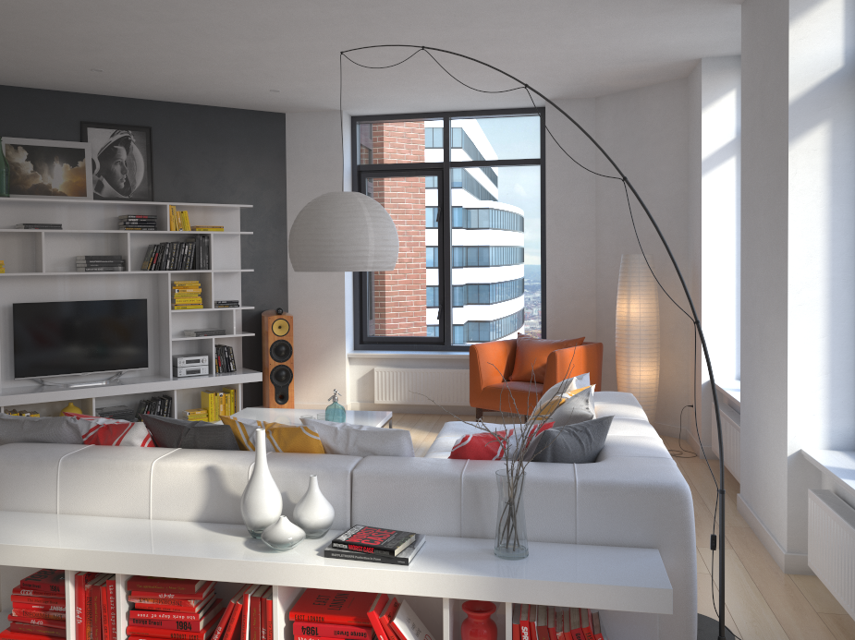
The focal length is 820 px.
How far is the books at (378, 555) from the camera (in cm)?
288.8
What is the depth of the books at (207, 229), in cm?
754.2
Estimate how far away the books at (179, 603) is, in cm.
303.9
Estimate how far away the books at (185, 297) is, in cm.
747.9
